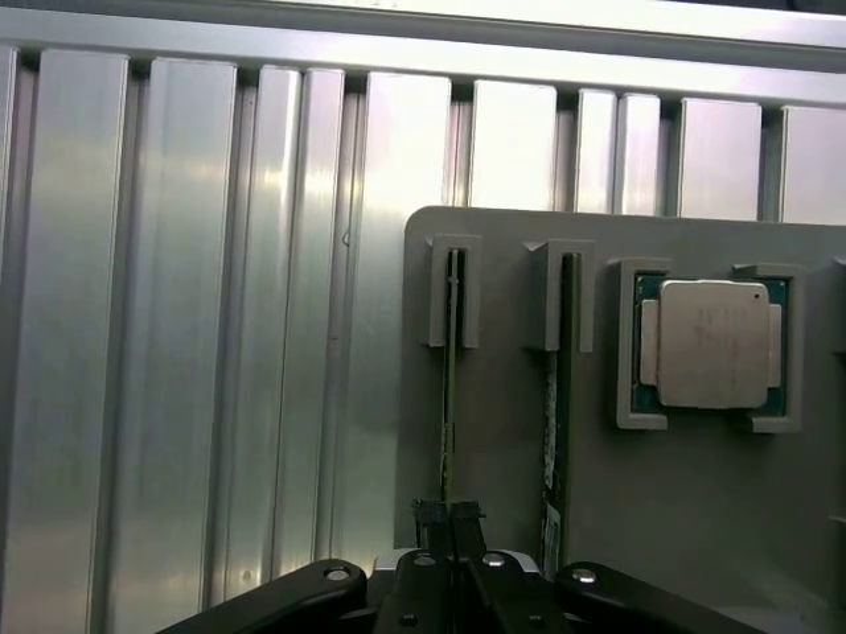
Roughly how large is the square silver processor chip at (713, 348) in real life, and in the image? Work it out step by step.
Physical span ~ 4.3 cm
Opposite edges: (713, 280), (713, 408)
Apparent span = 408 - 280 = 128 px
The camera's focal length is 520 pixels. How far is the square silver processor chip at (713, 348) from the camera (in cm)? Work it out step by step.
Distance from the camera = focal length * physical span / apparent span = 520 * 4.3 / 128 = 17.5 cm
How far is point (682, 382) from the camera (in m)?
0.17
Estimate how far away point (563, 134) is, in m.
0.20
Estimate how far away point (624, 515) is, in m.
0.18
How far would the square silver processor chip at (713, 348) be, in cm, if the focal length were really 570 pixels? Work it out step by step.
Distance from the camera = focal length * physical span / apparent span = 570 * 4.3 / 128 = 19.1 cm
